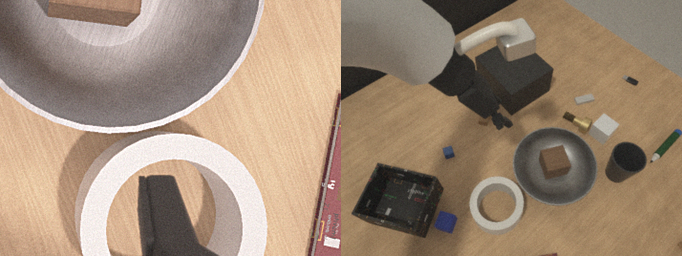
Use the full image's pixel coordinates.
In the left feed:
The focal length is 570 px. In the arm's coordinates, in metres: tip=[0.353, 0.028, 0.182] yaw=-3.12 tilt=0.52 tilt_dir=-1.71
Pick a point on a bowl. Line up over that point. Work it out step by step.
Bowl: pixel (104, 59)
Going straight down, the gripper lands at: (42, 140)
Offset right in the picture ≈ 0.039 m
Offset up in the picture ≈ 0.051 m
Picture right, in the arm's axes = (cos(yaw), sin(yaw)) = (cos(-3.12), sin(-3.12)) = (-1.000, -0.022)
Picture up, in the arm's axes = (-sin(yaw), cos(yaw)) = (0.022, -1.000)
Move = offset right * picture right + offset up * picture up = 0.039 * (-1.000, -0.022) + 0.051 * (0.022, -1.000) = (-0.038, -0.052) m
New position = tip + move = (0.353, 0.028) + (-0.038, -0.052) = (0.315, -0.024) m
Distance to move = sqrt((-0.038)^2 + (-0.052)^2) = 0.064 m
Lined up to begin with (within 0.02 m)? 0.064 >= 0.02, so no
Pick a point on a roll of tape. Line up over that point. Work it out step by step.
Roll of tape: pixel (223, 179)
Going straight down, the gripper lands at: (42, 140)
Offset right in the picture ≈ 0.100 m
Offset up in the picture ≈ -0.018 m
Picture right, in the arm's axes = (cos(yaw), sin(yaw)) = (cos(-3.12), sin(-3.12)) = (-1.000, -0.022)
Picture up, in the arm's axes = (-sin(yaw), cos(yaw)) = (0.022, -1.000)
Move = offset right * picture right + offset up * picture up = 0.100 * (-1.000, -0.022) + (-0.018) * (0.022, -1.000) = (-0.100, 0.016) m
New position = tip + move = (0.353, 0.028) + (-0.100, 0.016) = (0.253, 0.044) m
Distance to move = sqrt((-0.100)^2 + 0.016^2) = 0.101 m
Lined up to begin with (within 0.02 m)? 0.101 >= 0.02, so no
